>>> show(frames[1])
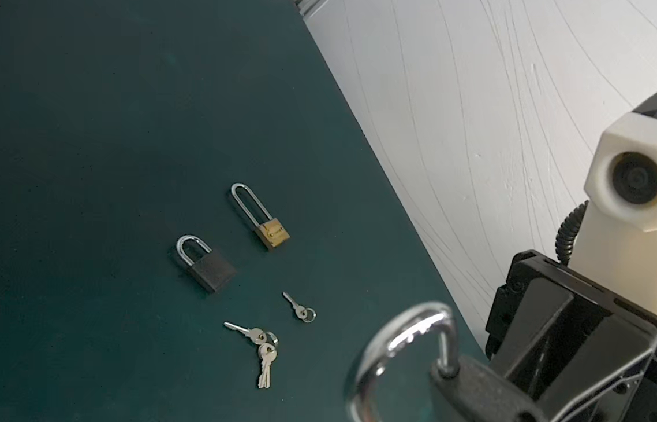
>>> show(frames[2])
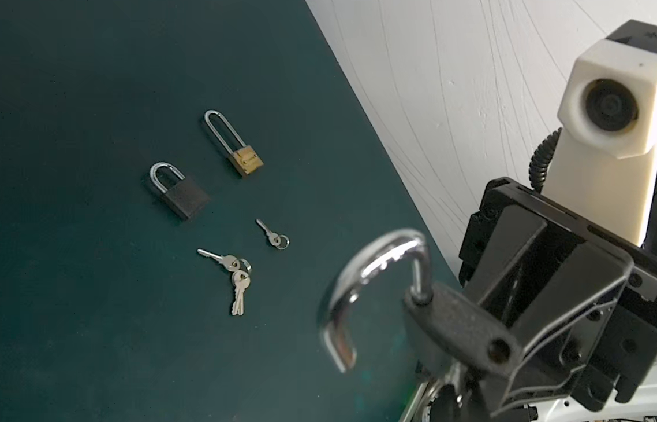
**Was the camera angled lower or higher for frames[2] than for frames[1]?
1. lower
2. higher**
1

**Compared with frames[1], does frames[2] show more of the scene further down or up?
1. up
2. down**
2

